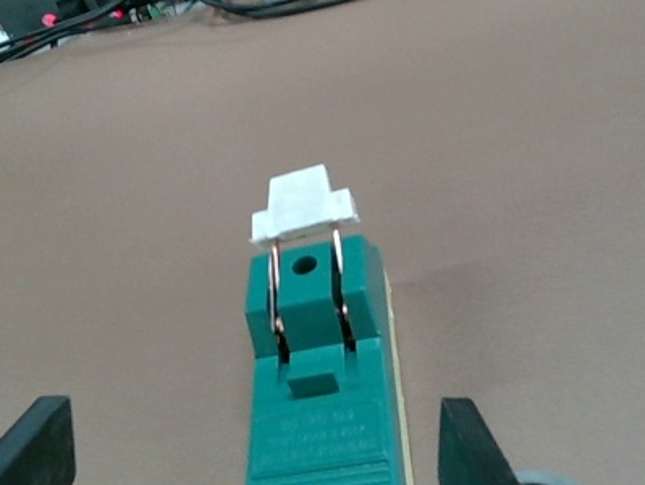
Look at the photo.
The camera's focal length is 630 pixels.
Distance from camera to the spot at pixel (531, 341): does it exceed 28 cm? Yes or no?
no
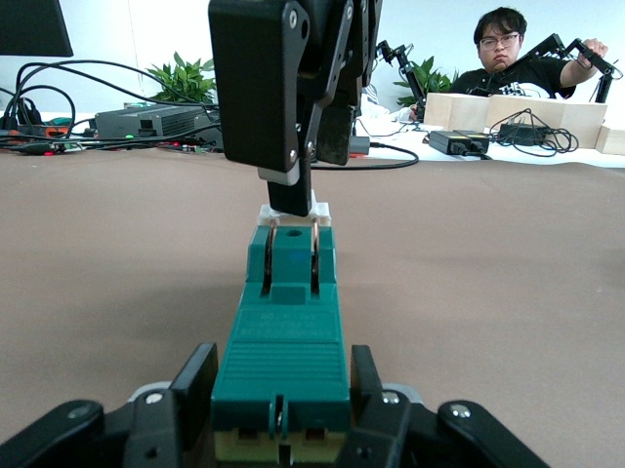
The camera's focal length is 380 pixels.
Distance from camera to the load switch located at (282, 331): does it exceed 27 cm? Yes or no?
no
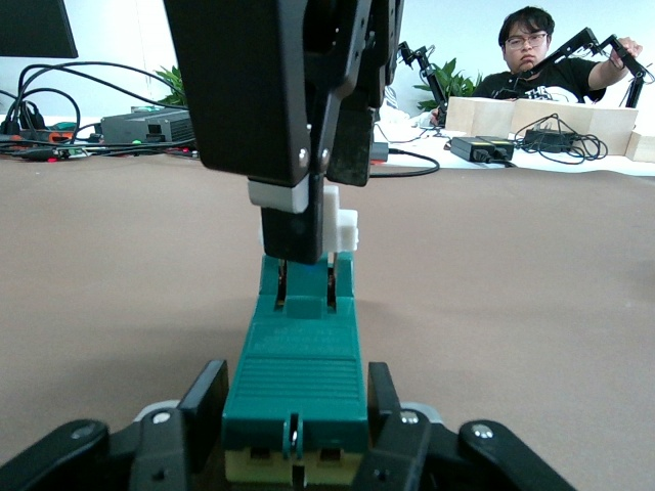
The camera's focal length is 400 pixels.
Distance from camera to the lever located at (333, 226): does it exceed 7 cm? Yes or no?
yes
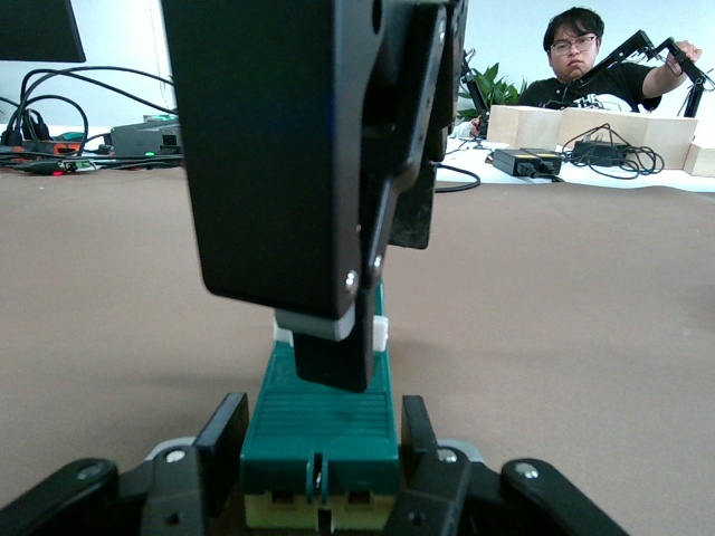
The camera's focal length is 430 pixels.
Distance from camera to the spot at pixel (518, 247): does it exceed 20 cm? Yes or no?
yes
